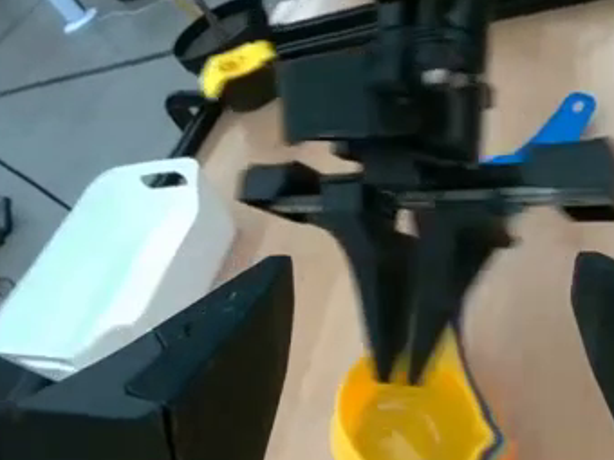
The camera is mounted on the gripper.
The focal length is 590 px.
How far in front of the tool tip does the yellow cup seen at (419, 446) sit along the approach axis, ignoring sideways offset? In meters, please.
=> Still 0.144 meters.
